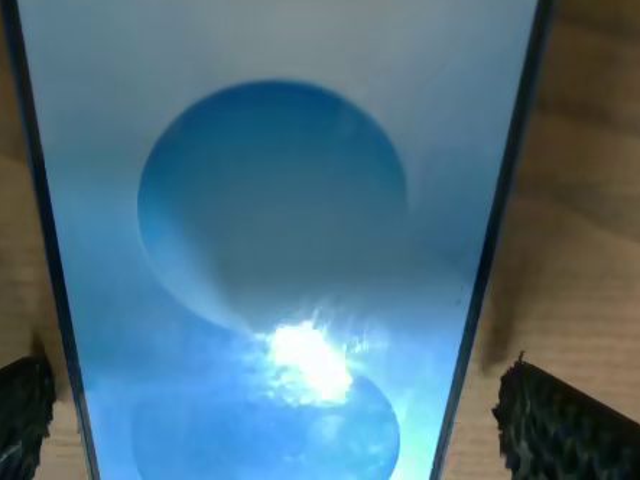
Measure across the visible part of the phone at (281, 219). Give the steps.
Physical size ~ 8.4 cm
Endpoints: (41, 219), (500, 219)
Apparent size = 500 - 41 = 459 px
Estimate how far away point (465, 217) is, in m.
0.09
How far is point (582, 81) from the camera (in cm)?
8.0
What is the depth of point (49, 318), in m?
0.09
